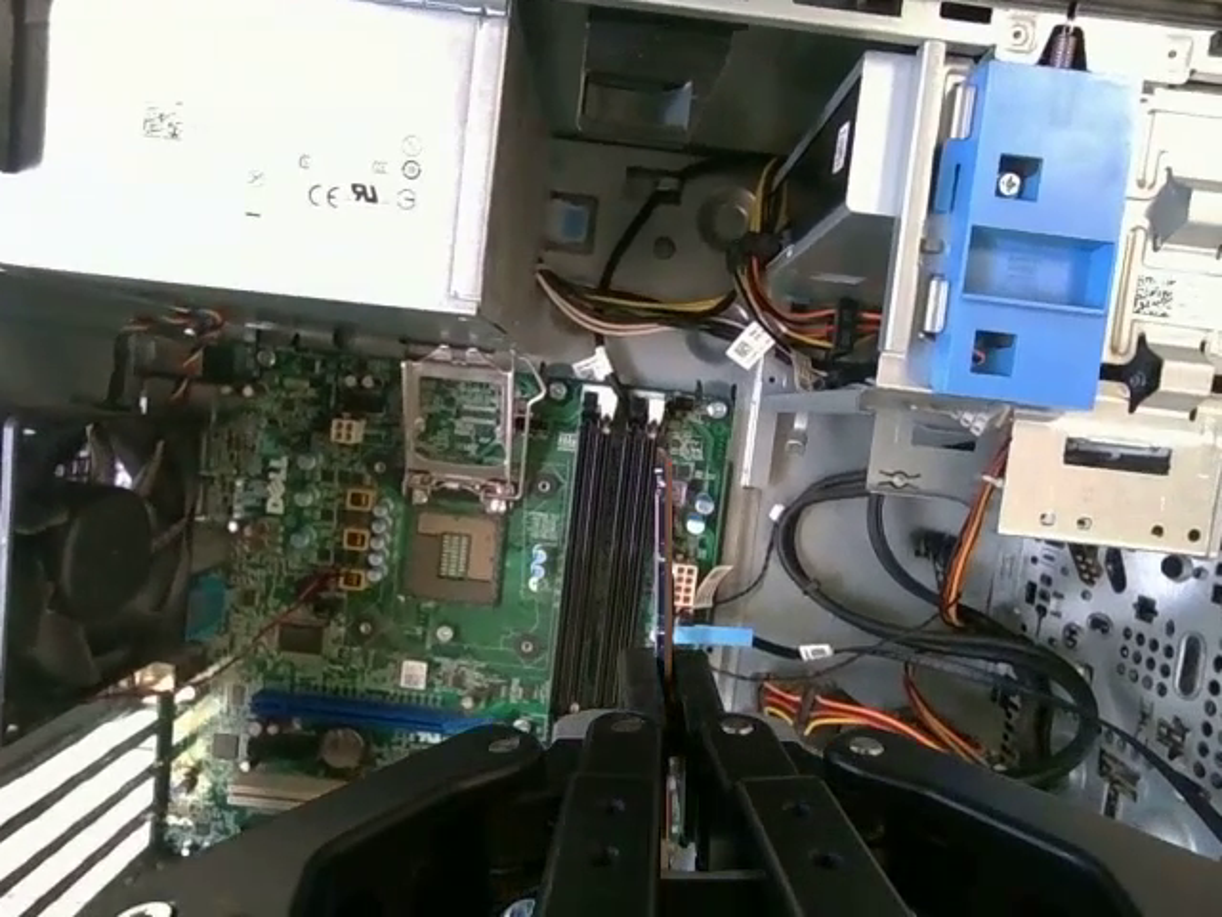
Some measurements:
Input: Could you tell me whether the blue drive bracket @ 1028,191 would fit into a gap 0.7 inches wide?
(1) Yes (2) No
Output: (2)
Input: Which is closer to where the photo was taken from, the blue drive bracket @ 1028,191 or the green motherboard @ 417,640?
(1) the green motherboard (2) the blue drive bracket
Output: (2)
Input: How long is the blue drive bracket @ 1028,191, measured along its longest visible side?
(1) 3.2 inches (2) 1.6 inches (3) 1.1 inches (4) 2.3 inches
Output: (1)
